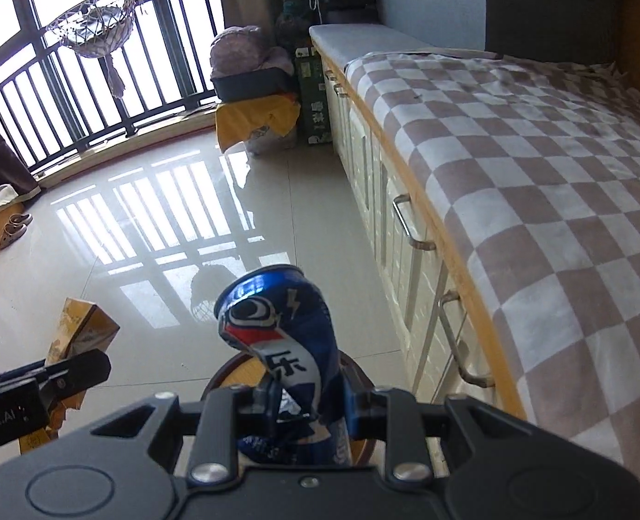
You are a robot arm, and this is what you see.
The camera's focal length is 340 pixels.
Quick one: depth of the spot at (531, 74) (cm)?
40.9 cm.
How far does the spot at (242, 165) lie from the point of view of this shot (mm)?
1453 mm.
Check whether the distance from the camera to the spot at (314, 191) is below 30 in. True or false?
False.
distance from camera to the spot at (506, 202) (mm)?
201 mm.
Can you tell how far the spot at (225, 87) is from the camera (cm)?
122.0 cm.
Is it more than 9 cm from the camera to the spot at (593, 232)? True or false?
True.
